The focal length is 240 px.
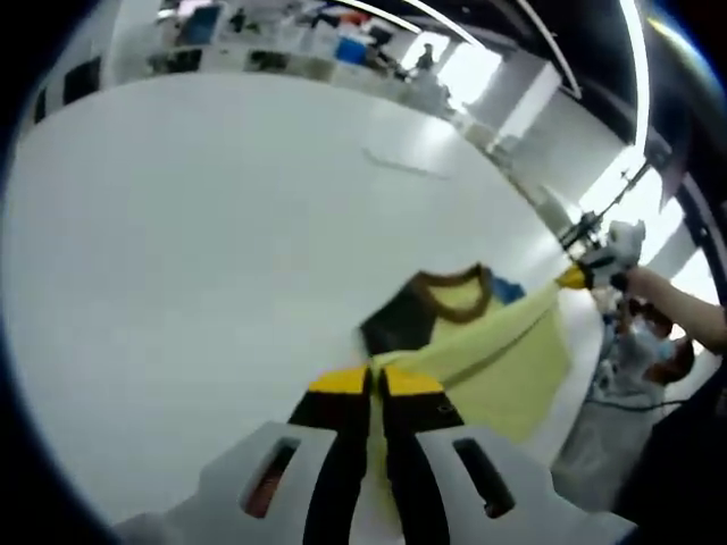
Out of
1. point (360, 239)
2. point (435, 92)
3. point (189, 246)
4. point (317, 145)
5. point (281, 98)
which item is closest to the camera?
point (189, 246)

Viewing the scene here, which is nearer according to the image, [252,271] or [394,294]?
[252,271]

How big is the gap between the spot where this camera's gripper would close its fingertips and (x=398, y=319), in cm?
9.9

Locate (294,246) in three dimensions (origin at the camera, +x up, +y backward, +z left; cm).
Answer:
(2.0, -23.0, 7.7)

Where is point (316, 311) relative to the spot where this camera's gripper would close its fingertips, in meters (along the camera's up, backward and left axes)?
(0.013, -0.076, 0.045)

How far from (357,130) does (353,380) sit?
529 mm

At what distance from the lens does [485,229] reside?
1.451 ft

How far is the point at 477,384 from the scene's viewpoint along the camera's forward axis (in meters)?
0.18

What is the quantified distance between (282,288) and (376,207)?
0.601 feet

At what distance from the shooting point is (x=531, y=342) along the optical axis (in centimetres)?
25.6

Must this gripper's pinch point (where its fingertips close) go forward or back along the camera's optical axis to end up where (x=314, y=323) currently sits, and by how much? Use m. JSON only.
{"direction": "forward", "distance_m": 0.068}

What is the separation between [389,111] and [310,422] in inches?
34.54

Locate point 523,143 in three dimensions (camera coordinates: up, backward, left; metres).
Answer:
(2.378, -3.555, -2.896)

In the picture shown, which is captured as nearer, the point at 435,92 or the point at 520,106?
the point at 435,92

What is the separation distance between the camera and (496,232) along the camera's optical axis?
0.46 m

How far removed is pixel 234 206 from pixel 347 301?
0.16 metres

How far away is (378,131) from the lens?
53.3 cm

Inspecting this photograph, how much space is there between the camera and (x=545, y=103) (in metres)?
2.79

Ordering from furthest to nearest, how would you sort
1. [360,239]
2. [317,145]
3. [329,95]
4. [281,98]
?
[329,95] → [281,98] → [317,145] → [360,239]

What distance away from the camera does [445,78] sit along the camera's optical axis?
12.709ft

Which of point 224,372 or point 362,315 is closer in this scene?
point 224,372

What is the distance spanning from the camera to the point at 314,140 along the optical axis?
377 millimetres

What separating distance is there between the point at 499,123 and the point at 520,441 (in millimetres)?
4572

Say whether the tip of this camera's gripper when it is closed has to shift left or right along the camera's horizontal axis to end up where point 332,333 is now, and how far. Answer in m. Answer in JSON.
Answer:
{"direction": "left", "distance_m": 0.031}

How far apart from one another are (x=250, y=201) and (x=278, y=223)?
0.151 feet

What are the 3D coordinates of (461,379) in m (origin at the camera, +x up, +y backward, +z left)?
(-0.094, -0.176, -0.074)

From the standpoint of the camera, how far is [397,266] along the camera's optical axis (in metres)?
0.27
